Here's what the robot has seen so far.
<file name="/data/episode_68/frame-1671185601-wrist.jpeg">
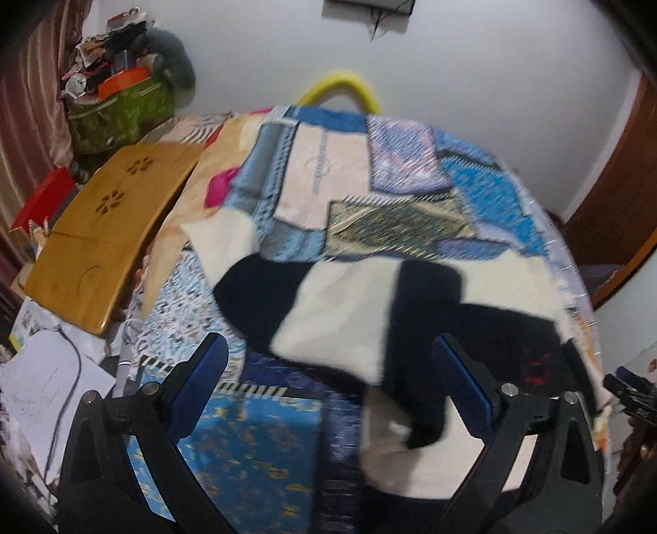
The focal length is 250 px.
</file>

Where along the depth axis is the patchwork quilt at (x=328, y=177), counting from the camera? Around 47.4 cm.
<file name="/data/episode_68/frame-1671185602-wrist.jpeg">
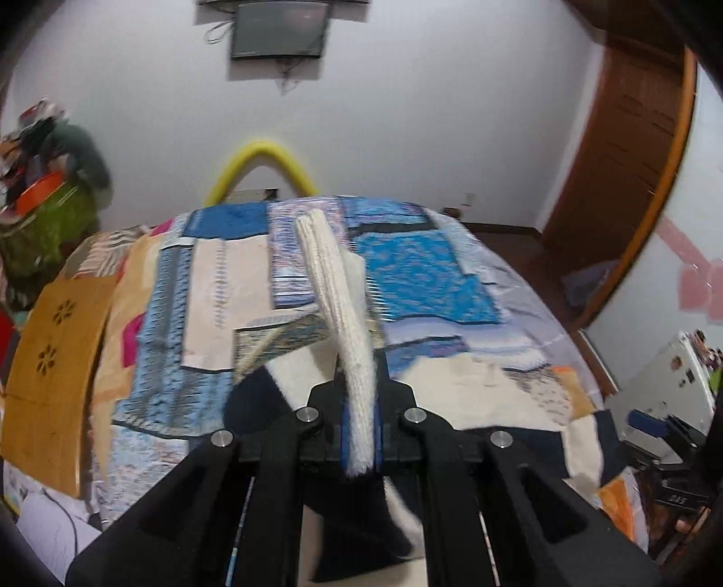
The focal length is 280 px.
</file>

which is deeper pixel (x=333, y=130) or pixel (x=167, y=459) Pixel (x=333, y=130).
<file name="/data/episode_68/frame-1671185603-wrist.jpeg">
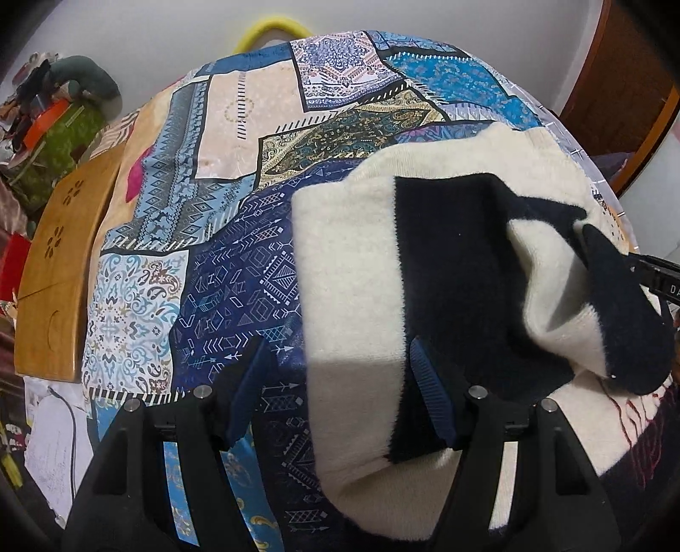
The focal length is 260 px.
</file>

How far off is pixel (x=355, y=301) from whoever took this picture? Around 12.6 cm.
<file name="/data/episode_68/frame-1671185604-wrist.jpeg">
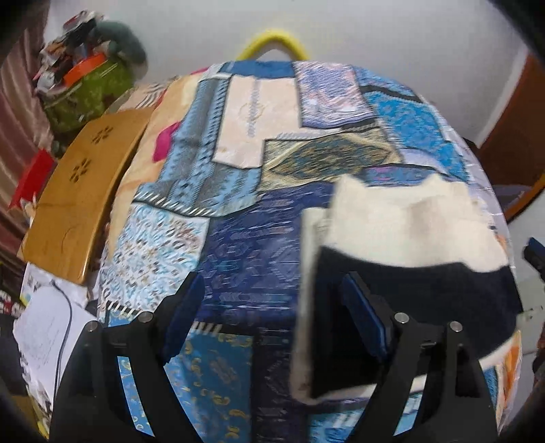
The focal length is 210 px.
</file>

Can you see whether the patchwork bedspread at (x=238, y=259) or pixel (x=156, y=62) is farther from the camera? Pixel (x=156, y=62).
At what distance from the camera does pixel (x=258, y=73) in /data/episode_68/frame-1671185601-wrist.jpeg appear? Around 102.0 cm.
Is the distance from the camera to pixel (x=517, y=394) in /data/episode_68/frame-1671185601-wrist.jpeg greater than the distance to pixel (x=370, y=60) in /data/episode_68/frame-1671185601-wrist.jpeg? No.
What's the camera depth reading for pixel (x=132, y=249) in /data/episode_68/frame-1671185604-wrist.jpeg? Around 21.2 cm.
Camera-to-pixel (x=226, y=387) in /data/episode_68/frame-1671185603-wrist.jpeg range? Around 7.9 cm.
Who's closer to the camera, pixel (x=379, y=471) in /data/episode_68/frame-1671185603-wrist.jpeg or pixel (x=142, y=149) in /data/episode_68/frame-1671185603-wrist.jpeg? Pixel (x=379, y=471) in /data/episode_68/frame-1671185603-wrist.jpeg.
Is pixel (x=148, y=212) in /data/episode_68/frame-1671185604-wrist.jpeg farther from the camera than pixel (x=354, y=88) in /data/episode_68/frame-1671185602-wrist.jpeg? No.
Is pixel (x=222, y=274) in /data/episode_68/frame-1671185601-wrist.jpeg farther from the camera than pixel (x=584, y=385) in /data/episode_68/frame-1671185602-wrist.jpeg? No.
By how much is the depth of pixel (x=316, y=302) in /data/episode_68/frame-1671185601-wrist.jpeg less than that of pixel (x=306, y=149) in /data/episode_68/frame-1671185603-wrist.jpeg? 6.8 cm.
